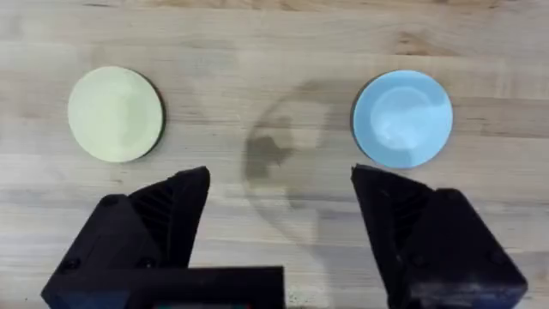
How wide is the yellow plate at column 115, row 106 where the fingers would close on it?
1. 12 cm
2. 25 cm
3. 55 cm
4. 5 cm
1
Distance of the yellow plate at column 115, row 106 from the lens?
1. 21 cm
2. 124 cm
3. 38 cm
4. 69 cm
3
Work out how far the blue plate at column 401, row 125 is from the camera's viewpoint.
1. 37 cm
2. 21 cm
1
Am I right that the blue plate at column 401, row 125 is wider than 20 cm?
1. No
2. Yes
1
